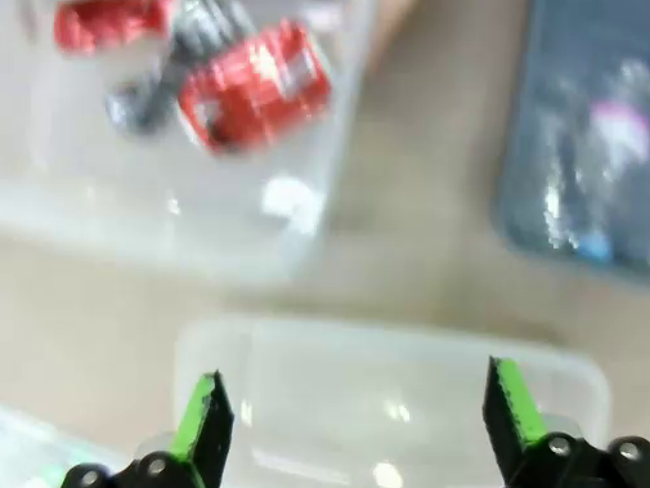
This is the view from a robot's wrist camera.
[request] So how much further back is the spot at pixel (213, 337) than the spot at pixel (556, 124), then, in centimetres?
[reply] roughly 8.0 cm
